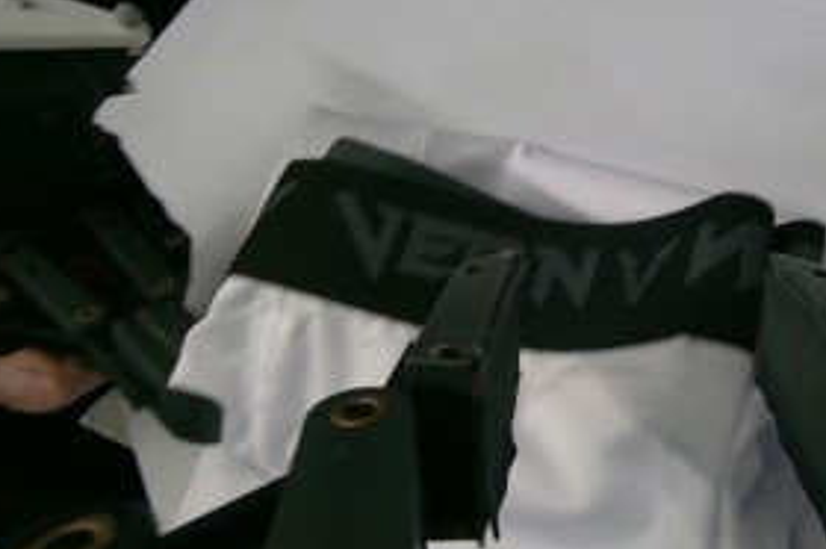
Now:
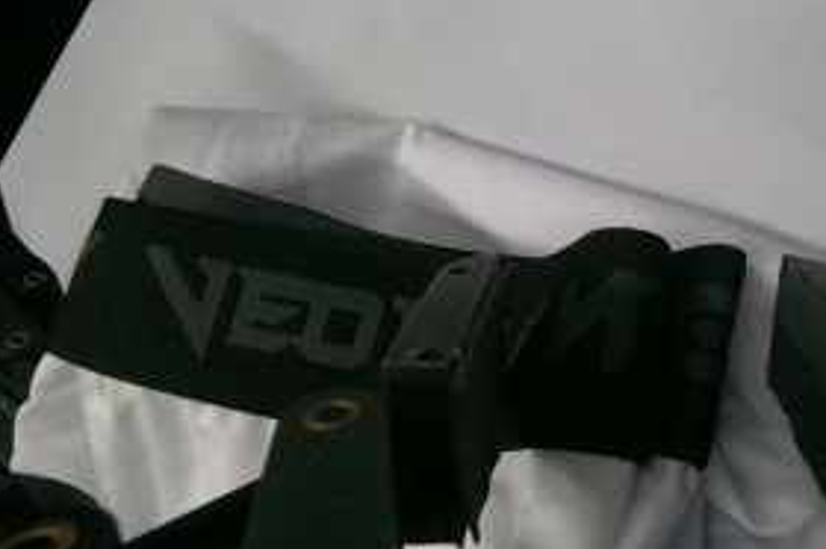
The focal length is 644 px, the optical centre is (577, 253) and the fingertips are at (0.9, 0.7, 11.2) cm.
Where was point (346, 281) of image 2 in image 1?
[497, 229]
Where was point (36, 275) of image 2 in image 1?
[176, 236]
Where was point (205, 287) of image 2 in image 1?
[382, 226]
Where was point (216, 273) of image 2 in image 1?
[392, 216]
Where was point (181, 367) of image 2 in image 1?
[357, 287]
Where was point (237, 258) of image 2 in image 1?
[410, 206]
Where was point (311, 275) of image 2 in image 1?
[470, 223]
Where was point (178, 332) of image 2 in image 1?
[357, 259]
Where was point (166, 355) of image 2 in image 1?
[345, 278]
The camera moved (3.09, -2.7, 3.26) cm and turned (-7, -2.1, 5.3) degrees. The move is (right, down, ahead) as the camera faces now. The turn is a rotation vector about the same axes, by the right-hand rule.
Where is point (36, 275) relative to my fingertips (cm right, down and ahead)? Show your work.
In image 1: (176, 236)
Lens distortion: small
Corrected for the turn = (176, 236) rotated by (7, 2.1, -5.3) degrees = (202, 194)
Parallax in x = 202 - 36 = 166 px
Pixels from centre = 202 - 577 = -375 px
Depth = (focal length * move right - pixels from centre * move ahead) / parallax = (644 * 3.09 - (-375) * 3.26) / 166 = (1989.96 - (-1222.5)) / 166 = 3212.46 / 166 = 19.4 cm
Right of the camera ≈ -16.5 cm
Down from the camera ≈ 0.7 cm
From the fingertips = (right, down, depth) - fingertips = (-16.5, 0.7, 19.4) - (0.9, 0.7, 11.2) = (-17.4, 0.0, 8.2) cm
Between the fingers? no
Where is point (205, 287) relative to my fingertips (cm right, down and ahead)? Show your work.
In image 1: (382, 226)
Lens distortion: small
Corrected for the turn = (382, 226) rotated by (7, 2.1, -5.3) degrees = (400, 164)
Parallax in x = 400 - 205 = 195 px
Pixels from centre = 400 - 577 = -177 px
Depth = (focal length * move right - pixels from centre * move ahead) / parallax = (644 * 3.09 - (-177) * 3.26) / 195 = (1989.96 - (-577.02)) / 195 = 2566.98 / 195 = 13.2 cm
Right of the camera = (x - centre x) * depth / focal length = (205 - 577) * 13.2 / 644 = -7.6 cm
Down from the camera = (y - centre y) * depth / focal length = (287 - 253) * 13.2 / 644 = 0.7 cm
From the fingertips = (right, down, depth) - fingertips = (-7.6, 0.7, 13.2) - (0.9, 0.7, 11.2) = (-8.5, 0.0, 2.0) cm
Between the fingers? no
